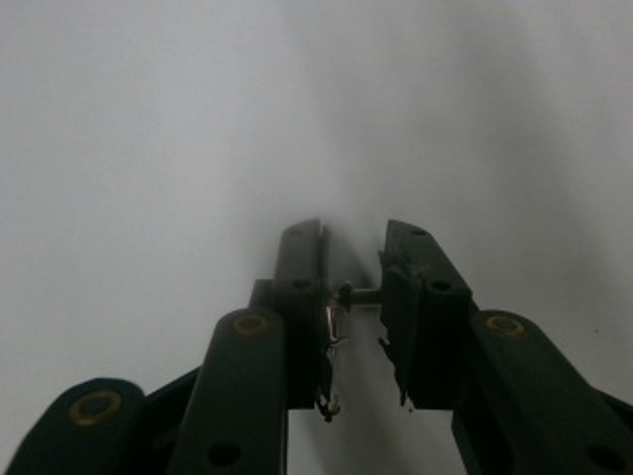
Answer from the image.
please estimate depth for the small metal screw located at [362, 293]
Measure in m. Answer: 0.092 m
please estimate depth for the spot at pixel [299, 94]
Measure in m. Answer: 0.116 m
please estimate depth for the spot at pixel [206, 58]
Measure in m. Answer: 0.115 m
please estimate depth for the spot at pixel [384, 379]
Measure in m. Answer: 0.113 m
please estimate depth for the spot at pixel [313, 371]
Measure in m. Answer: 0.078 m
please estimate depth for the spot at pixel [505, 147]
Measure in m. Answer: 0.116 m
